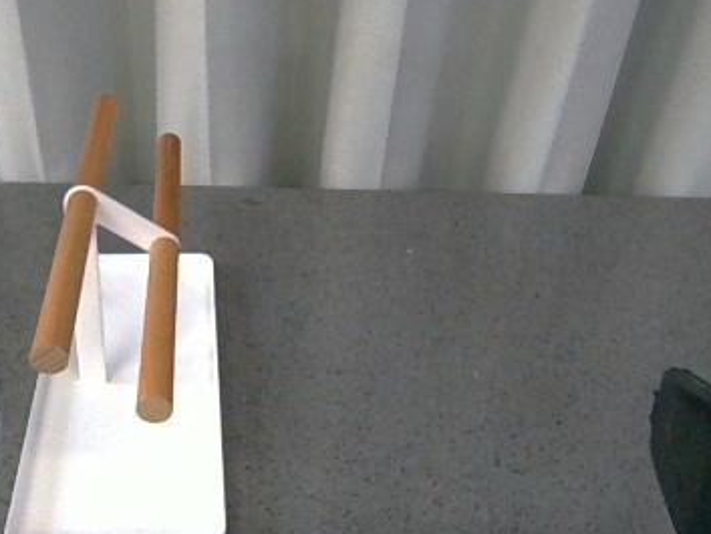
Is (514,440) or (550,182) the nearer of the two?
(514,440)

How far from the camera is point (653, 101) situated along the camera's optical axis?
2.453 ft

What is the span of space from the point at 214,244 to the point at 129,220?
20.9 centimetres

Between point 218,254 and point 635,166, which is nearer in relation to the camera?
point 218,254

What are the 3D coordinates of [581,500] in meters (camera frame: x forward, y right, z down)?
(0.455, 0.119, 0.124)

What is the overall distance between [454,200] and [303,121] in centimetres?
14.9

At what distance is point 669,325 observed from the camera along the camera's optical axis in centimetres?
60.2

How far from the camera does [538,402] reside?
51.6 centimetres

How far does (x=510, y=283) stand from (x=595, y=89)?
0.201 m

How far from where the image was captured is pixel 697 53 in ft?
2.317

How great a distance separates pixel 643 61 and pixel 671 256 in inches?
6.95

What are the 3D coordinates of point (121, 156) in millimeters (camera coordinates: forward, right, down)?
(703, -211, -100)

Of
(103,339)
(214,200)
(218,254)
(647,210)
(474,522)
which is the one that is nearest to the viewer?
(474,522)

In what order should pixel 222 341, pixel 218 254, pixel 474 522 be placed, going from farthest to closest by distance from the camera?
pixel 218 254 → pixel 222 341 → pixel 474 522

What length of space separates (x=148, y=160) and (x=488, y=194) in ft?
1.010

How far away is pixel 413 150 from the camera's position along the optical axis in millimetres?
718

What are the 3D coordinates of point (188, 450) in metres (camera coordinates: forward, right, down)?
(0.440, -0.092, 0.101)

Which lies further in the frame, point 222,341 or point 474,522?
point 222,341

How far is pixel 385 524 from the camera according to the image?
1.385 ft

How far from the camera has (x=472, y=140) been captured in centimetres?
75.5

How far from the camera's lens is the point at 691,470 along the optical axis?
99mm

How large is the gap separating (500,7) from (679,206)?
243 mm

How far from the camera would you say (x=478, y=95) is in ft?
2.387
